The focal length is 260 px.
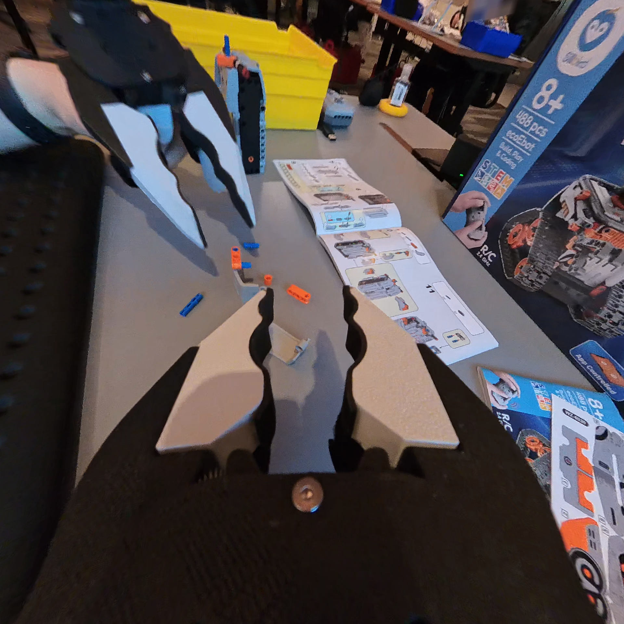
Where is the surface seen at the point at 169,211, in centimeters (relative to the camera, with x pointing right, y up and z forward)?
(-10.3, 7.2, 18.9)

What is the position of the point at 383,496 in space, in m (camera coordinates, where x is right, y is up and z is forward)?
(0.014, -0.035, 0.050)

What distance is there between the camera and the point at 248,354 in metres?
0.09

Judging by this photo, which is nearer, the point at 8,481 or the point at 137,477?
the point at 137,477

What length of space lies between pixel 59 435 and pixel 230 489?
0.536ft

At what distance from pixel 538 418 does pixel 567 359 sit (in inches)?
3.83

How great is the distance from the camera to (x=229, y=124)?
0.689 ft

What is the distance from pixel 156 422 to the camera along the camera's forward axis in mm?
68

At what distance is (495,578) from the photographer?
0.133 ft

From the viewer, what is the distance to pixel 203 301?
0.761 feet

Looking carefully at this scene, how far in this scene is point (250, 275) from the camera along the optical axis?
25.8cm

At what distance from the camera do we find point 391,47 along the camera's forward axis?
2.50 meters

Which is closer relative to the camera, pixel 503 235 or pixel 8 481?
pixel 8 481

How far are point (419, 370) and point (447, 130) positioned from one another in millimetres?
2685

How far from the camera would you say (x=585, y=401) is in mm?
231

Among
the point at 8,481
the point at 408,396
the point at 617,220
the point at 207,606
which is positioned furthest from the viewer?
the point at 617,220

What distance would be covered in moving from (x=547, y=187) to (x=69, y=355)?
424mm
